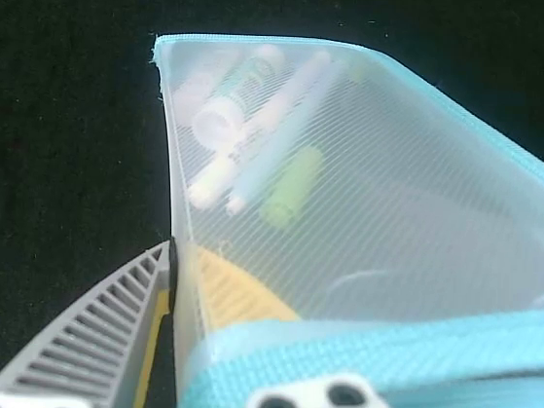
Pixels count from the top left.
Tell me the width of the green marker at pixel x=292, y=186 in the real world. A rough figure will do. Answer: 0.02 metres
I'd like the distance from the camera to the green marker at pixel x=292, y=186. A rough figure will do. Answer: 0.23 metres
